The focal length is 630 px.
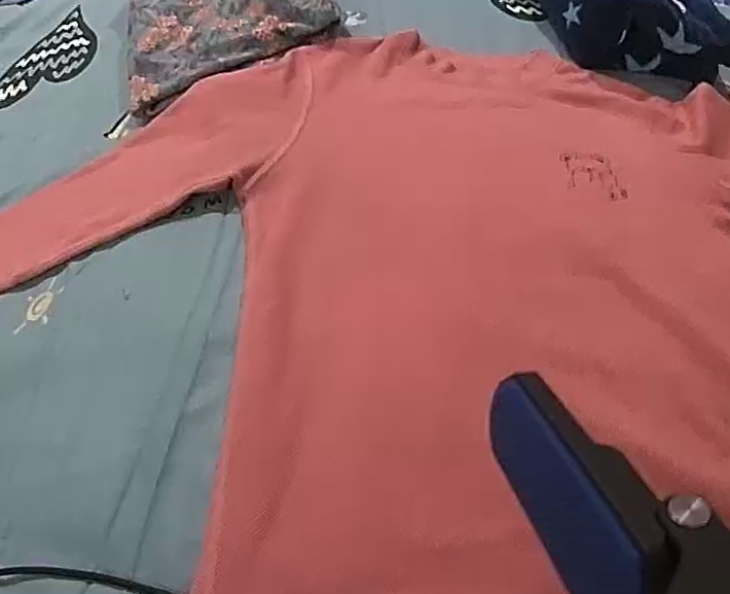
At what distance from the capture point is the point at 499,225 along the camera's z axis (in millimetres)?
397

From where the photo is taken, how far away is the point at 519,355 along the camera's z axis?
0.34 metres

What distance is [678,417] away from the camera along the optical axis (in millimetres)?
318

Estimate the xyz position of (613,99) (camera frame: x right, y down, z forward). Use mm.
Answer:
(225, -161, 509)

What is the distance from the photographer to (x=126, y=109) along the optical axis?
1.791ft

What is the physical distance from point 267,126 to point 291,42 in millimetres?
112

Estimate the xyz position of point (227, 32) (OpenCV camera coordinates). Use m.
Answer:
(-0.119, -0.237, 0.524)

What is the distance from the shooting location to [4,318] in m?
0.40

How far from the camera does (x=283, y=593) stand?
25.2 cm

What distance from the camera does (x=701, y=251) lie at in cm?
39.9

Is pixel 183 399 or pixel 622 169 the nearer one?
pixel 183 399

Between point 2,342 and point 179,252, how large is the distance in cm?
14.0

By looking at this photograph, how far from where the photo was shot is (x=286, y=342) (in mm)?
330

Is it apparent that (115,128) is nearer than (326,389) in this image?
No

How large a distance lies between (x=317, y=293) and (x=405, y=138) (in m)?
0.16

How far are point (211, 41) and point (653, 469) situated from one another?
0.48m

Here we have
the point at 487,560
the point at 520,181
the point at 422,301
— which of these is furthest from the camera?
the point at 520,181

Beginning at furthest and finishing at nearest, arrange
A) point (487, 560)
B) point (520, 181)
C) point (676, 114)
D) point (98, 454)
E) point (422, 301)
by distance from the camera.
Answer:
point (676, 114), point (520, 181), point (422, 301), point (98, 454), point (487, 560)

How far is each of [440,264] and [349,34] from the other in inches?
10.44

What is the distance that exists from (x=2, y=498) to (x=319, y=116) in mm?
338

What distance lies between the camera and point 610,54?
544 millimetres

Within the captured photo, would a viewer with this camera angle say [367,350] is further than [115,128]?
No

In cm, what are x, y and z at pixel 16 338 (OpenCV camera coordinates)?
(-22.9, 3.3, 37.7)
